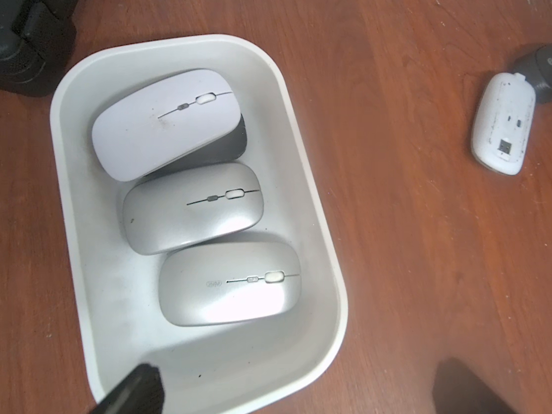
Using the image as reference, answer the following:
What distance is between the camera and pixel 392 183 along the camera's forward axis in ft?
1.06

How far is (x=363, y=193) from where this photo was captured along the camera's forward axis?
12.49 inches

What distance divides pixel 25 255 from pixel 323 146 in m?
0.26

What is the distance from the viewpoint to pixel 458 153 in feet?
1.11

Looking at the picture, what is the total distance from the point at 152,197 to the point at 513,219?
1.153 feet

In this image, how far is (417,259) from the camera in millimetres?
312

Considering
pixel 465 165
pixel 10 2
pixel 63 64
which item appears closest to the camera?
pixel 10 2

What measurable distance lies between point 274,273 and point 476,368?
0.21 m

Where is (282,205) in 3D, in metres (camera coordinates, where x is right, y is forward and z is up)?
(0.007, 0.299, 0.002)

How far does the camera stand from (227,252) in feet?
0.88

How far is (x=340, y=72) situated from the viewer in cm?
34.0

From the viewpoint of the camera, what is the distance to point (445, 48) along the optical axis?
362 mm

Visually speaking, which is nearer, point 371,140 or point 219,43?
point 219,43

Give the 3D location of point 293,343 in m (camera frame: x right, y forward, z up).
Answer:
(0.015, 0.270, -0.100)

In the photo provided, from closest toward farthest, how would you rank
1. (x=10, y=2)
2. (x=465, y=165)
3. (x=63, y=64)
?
(x=10, y=2) → (x=63, y=64) → (x=465, y=165)

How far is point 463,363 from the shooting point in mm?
299

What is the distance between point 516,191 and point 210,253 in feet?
1.05

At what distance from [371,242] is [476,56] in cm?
25.4

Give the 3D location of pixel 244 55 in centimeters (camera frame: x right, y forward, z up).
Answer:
(-2.5, 26.8, 11.6)

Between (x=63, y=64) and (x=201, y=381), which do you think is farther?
(x=63, y=64)

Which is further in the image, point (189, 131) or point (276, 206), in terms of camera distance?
point (276, 206)

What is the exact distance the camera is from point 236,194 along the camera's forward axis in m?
0.28

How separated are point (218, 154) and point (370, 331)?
196 mm
